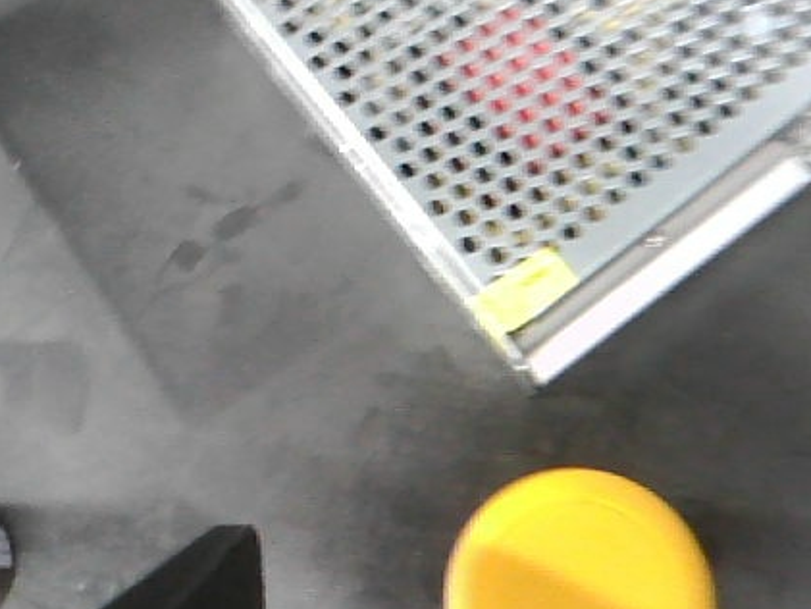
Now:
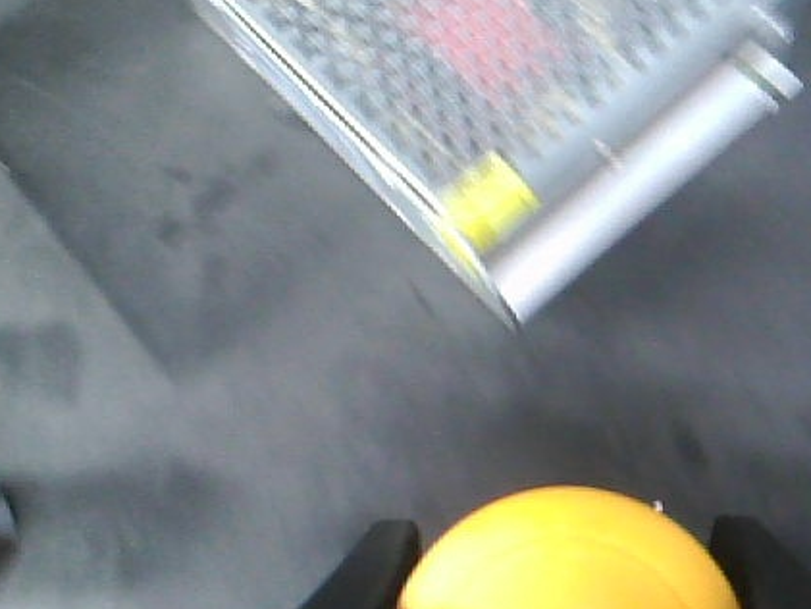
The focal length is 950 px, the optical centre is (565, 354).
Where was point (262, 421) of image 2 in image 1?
[271, 466]
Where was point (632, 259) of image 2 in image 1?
[661, 330]
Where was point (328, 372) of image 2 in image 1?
[341, 421]
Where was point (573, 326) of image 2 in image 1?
[595, 396]
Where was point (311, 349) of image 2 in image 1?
[325, 395]
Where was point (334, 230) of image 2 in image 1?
[357, 269]
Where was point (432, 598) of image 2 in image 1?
moved
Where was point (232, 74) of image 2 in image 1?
[260, 89]
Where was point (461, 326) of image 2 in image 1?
[481, 385]
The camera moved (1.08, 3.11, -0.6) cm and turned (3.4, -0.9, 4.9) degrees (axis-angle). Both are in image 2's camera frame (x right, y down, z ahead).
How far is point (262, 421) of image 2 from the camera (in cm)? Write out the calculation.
In image 1: (271, 466)
Lens distortion: small
Corrected for the turn = (271, 466) rotated by (-3.4, 0.9, -4.9) degrees = (298, 547)
Shift in y = 547 - 421 = 126 px
Pixels from centre = 547 - 354 = 193 px
Depth = (focal length * move down - pixels from centre * move ahead) / shift = (950 * 3.11 - 193 * (-0.6)) / 126 = (2954.5 - (-115.8)) / 126 = 3070.3 / 126 = 24.4 cm
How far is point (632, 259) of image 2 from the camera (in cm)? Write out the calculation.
In image 1: (661, 330)
Lens distortion: small
Corrected for the turn = (661, 330) rotated by (-3.4, 0.9, -4.9) degrees = (676, 378)
Shift in y = 378 - 259 = 119 px
Pixels from centre = 378 - 354 = 24 px
Depth = (focal length * move down - pixels from centre * move ahead) / shift = (950 * 3.11 - 24 * (-0.6)) / 119 = (2954.5 - (-14.4)) / 119 = 2968.9 / 119 = 24.9 cm
